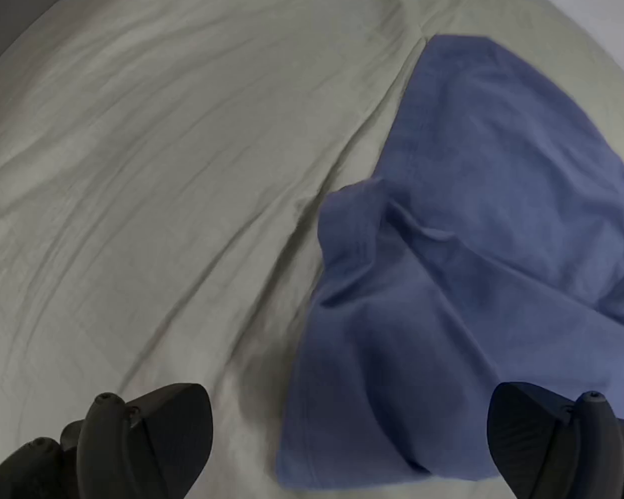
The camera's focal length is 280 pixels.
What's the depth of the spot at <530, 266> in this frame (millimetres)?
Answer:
Approximately 145 mm.
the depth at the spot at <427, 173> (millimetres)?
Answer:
Approximately 155 mm.
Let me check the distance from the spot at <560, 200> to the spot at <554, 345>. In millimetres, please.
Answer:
Approximately 115 mm.
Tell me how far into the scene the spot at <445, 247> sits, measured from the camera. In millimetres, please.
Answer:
Approximately 144 mm.
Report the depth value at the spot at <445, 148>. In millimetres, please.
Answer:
Approximately 161 mm.
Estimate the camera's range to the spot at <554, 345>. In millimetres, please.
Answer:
Approximately 132 mm.
